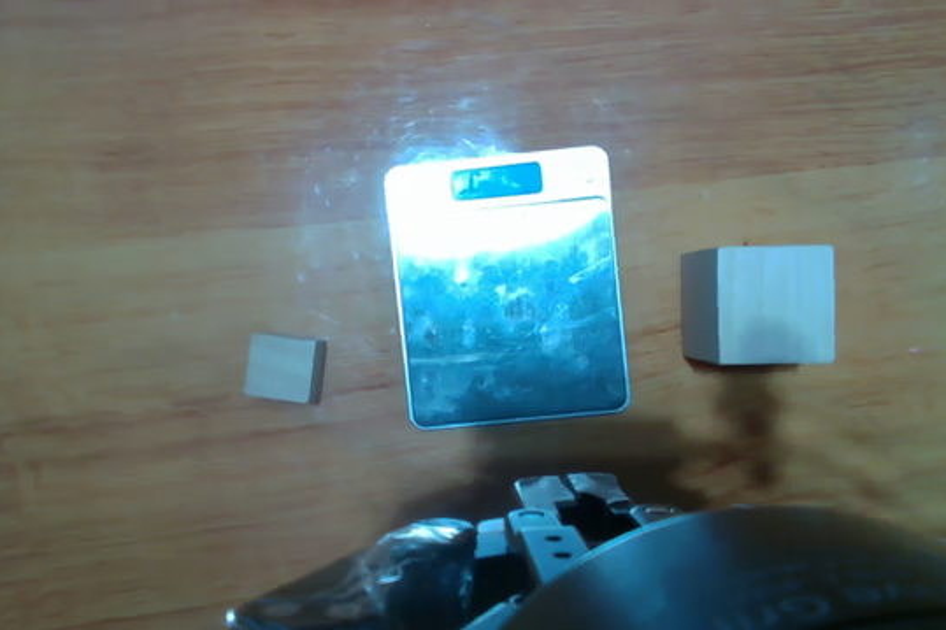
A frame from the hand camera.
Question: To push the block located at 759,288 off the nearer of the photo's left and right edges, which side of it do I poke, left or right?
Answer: left

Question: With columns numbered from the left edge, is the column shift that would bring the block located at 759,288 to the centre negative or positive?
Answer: negative

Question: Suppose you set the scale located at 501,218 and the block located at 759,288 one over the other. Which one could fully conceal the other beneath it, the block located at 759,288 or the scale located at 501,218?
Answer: the scale

